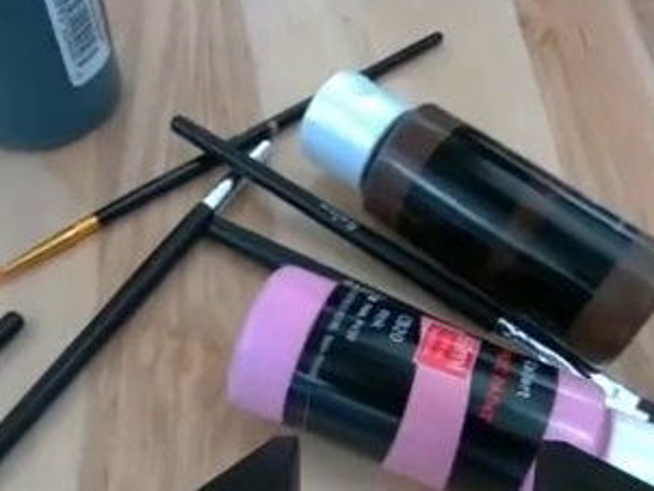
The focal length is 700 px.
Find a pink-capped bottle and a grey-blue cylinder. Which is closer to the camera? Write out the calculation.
Pink-capped bottle: pixel (356, 368), depth ≈ 14.1 cm
Grey-blue cylinder: pixel (3, 18), depth ≈ 16.5 cm
Depths: 14.1 < 16.5
Answer: pink-capped bottle
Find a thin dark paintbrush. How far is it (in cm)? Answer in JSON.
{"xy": [144, 280], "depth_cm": 17.9}
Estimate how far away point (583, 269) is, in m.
0.161
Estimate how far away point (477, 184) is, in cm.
16.9
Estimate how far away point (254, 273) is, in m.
0.187
